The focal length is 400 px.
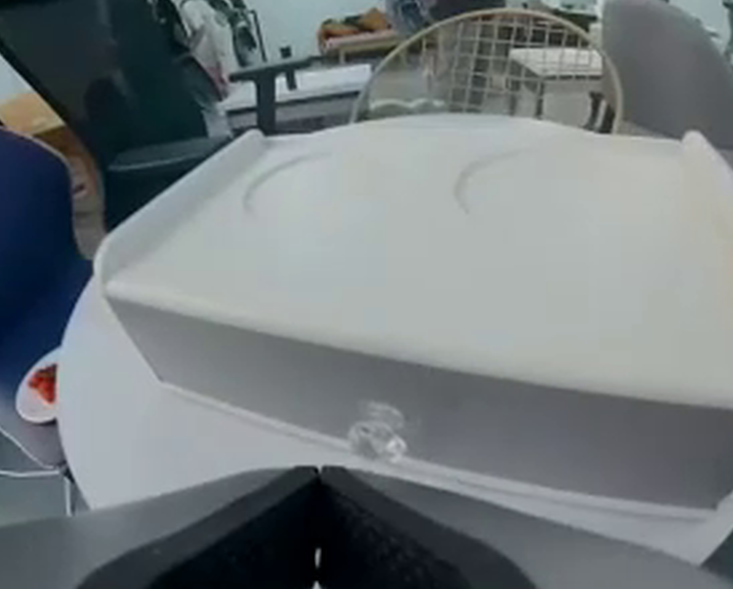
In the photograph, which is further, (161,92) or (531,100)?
(531,100)

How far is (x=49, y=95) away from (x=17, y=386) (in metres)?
0.591

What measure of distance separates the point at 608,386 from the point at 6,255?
895 millimetres

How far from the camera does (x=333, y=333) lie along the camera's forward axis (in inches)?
4.47

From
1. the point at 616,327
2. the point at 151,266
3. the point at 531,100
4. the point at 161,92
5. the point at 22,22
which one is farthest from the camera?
the point at 531,100

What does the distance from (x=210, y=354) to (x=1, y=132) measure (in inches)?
32.57

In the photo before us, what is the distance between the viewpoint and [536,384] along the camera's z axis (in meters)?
0.096

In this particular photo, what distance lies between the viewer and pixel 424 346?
105 millimetres

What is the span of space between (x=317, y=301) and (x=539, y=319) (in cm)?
6.3

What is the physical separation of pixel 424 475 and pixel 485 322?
73 millimetres

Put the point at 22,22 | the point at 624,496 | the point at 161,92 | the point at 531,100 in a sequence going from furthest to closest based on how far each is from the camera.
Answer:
the point at 531,100 > the point at 161,92 > the point at 22,22 > the point at 624,496

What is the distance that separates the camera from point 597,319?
10.0 centimetres

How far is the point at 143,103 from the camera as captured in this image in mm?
858

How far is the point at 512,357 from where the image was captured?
97 mm

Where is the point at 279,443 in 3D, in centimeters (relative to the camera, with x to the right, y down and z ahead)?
(-3.6, 6.4, 16.5)

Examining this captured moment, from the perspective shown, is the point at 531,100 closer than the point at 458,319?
No

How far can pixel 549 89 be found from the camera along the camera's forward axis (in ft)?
4.612

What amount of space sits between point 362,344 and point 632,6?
919mm

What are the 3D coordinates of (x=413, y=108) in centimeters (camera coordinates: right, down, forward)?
(25.9, -98.2, 202.1)

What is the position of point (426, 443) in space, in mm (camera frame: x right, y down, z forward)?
(21, 51, 135)

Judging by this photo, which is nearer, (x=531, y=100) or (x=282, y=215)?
(x=282, y=215)

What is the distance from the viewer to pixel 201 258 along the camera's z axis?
147 millimetres

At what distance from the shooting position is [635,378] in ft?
0.285
